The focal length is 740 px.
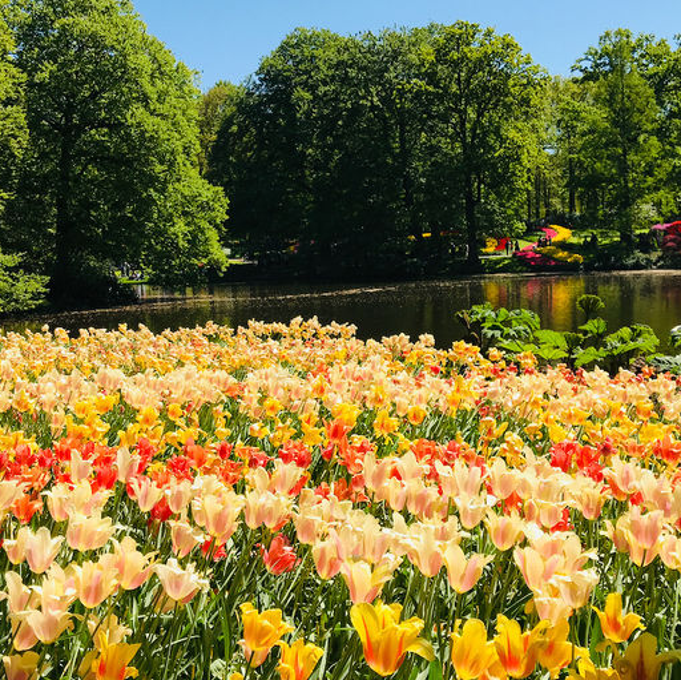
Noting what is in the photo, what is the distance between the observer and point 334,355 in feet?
21.2

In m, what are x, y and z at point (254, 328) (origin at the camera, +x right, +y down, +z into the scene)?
(-1.02, -0.14, 8.69)

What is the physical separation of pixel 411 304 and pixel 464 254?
20085 millimetres

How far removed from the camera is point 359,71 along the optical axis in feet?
132

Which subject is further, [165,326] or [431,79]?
[431,79]

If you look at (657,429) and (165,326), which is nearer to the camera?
(657,429)

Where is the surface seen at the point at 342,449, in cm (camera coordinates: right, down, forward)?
(1, 41, 277)

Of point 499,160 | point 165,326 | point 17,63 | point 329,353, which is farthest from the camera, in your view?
point 499,160

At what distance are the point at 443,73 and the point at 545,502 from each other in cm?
3939

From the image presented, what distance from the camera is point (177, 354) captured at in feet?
21.6

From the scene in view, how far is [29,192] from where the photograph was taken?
27.8 m

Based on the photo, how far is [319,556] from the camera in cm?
157

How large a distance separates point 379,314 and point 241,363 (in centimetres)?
1482

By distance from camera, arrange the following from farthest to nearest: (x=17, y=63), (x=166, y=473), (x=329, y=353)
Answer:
(x=17, y=63), (x=329, y=353), (x=166, y=473)

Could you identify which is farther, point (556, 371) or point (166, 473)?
point (556, 371)

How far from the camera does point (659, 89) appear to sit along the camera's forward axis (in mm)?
45366

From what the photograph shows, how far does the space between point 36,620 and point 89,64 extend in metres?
29.2

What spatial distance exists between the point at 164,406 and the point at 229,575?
1944 mm

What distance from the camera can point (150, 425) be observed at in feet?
9.75

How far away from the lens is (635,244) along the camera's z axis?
39709mm

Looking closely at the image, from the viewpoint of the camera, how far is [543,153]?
40469 mm

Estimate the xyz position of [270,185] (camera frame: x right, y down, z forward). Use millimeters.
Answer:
(-3940, -8695, 41303)

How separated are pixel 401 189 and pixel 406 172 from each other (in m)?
1.15
